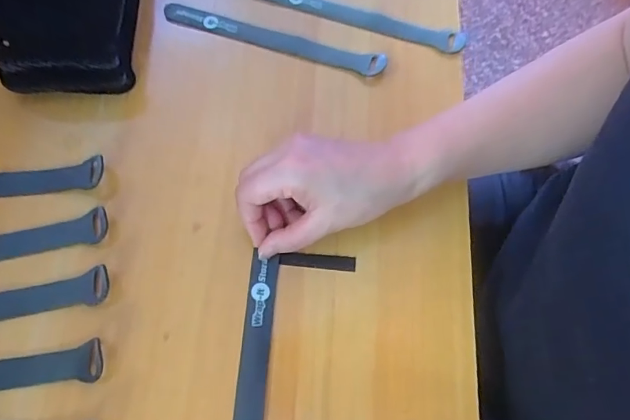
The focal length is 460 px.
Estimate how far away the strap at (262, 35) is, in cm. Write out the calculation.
Edges: (164, 13), (385, 68)
True size ≈ 19.6 cm
Size in the image = √((385 − 164)² + (68 − 13)²) = 228 px
Depth = focal length × true size ÷ size in the image = 460 × 19.6 ÷ 228 = 39.5 cm
